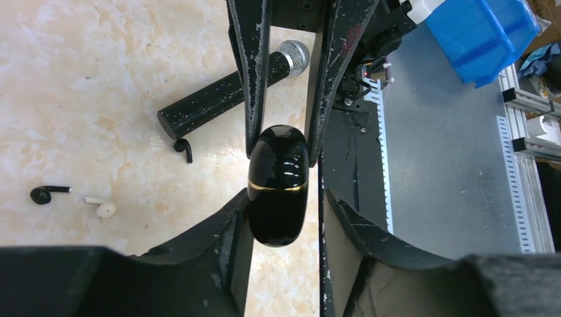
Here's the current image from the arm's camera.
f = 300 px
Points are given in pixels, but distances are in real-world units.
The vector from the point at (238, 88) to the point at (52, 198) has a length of 0.23 m.
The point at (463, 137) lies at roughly 0.60 m from the camera.
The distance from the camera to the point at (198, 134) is 0.38 m.
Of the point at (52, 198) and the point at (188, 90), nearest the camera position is the point at (52, 198).
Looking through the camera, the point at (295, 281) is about 0.38 m away.
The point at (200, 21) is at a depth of 0.42 m.
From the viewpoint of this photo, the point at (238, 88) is 0.38 m away.
